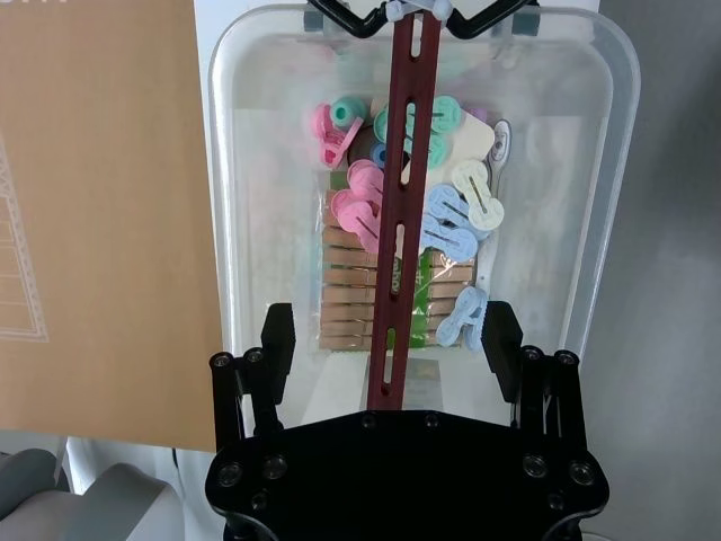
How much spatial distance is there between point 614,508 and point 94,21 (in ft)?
4.592

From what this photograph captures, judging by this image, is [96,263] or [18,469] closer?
[96,263]

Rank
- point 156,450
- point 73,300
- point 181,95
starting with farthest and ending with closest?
point 156,450, point 73,300, point 181,95

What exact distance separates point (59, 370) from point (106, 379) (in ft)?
0.198

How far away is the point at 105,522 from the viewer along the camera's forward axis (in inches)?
20.94

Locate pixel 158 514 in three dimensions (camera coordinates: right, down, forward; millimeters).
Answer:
(-258, 314, 565)

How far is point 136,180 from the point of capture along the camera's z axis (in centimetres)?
43.9

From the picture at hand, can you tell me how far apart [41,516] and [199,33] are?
0.621m

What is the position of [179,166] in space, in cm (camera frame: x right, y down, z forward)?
(-17.4, -10.3, 42.9)

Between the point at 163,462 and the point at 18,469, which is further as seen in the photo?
the point at 163,462

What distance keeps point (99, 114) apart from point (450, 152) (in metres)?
0.338

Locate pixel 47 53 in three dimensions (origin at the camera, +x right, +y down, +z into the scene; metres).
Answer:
(-0.289, -0.203, 0.408)

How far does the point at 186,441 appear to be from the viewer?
530mm

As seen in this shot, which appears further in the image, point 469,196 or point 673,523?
point 673,523

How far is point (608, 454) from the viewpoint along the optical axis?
1056 mm

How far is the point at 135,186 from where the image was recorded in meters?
0.441

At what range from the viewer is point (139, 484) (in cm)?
58.4

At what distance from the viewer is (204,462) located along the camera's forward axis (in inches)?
28.90

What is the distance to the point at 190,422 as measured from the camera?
1.708 ft

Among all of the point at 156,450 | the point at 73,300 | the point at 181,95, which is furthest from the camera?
the point at 156,450

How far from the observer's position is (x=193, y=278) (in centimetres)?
46.5

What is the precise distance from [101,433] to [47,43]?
0.435 meters

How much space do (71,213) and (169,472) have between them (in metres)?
0.481
